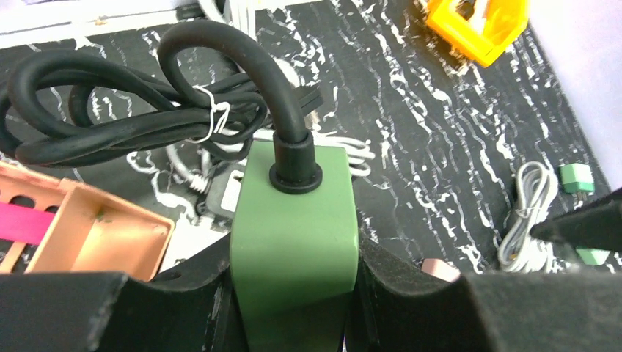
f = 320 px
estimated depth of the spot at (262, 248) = 8.3 centimeters
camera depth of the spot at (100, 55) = 29.5 centimeters
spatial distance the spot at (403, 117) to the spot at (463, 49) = 16.2 centimeters
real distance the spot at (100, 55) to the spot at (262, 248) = 31.0 centimeters
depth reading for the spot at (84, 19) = 29.4 centimeters
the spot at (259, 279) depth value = 8.4 centimeters
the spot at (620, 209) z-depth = 21.4 centimeters
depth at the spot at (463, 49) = 47.3 centimeters
